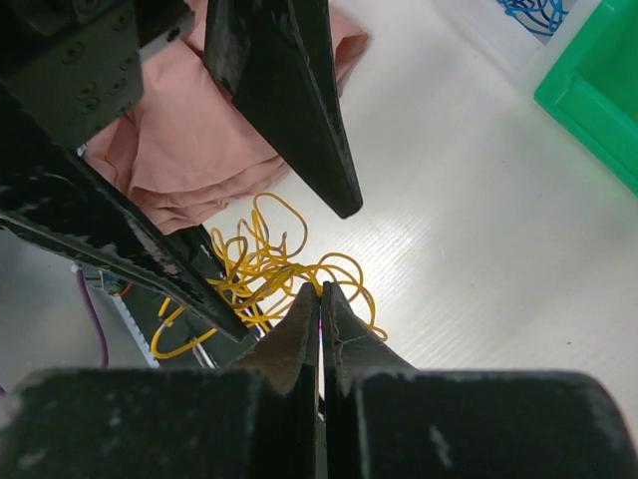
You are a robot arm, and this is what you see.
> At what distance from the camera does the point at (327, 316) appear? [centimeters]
10.9 cm, roughly.
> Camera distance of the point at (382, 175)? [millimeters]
Maybe 345 mm.
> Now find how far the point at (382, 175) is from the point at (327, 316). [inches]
That's roughly 9.9 in.
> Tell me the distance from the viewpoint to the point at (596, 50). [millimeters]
About 239 mm.
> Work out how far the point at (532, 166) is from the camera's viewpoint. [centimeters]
29.8 cm or so.
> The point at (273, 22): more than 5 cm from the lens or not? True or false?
True
